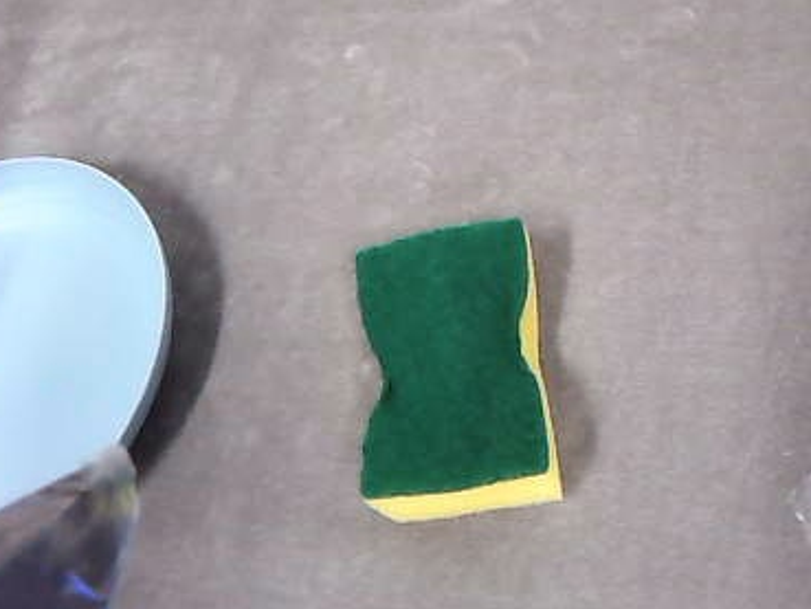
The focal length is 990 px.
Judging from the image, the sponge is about 10.3 centimetres long.
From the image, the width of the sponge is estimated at 5.7 centimetres.
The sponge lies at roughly 34.5 centimetres from the camera.
